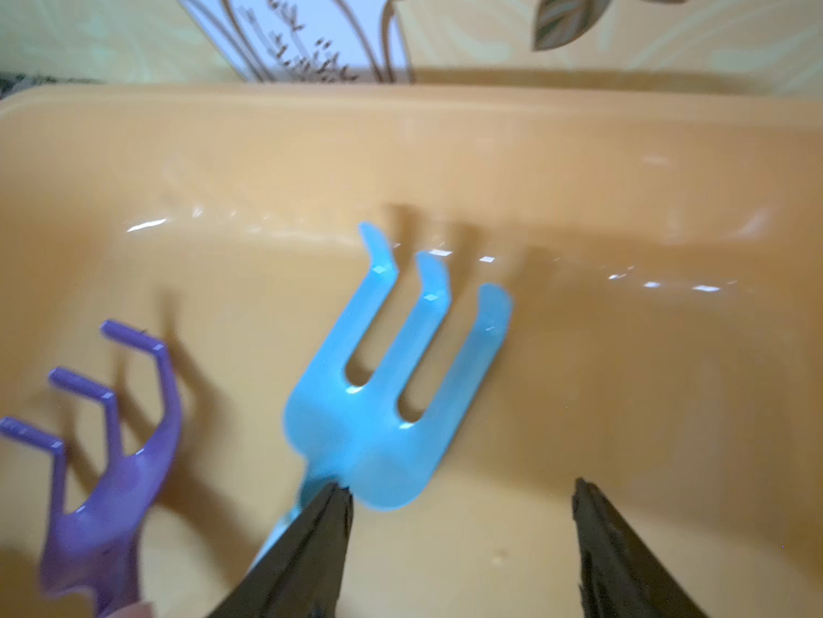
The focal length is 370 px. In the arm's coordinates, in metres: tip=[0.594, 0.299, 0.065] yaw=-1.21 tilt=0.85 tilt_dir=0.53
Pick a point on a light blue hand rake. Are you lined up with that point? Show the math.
Light blue hand rake: at (366, 450)
Going straight down, the gripper lands at: (472, 485)
Error right in the image: about -0.041 m
Error up in the image: about 0.011 m
Image right, in the arm's axes = (cos(yaw), sin(yaw)) = (cos(-1.21), sin(-1.21)) = (0.353, -0.936)
Image up, in the arm's axes = (-sin(yaw), cos(yaw)) = (0.936, 0.353)
Move = error right * image right + error up * image up = -0.041 * (0.353, -0.936) + 0.011 * (0.936, 0.353) = (-0.004, 0.042) m
Goal = tip + move = (0.594, 0.299) + (-0.004, 0.042) = (0.590, 0.341) m
Length of the move = sqrt((-0.004)^2 + 0.042^2) = 0.042 m
Lined up (within 0.02 m)? 0.042 >= 0.02, so no
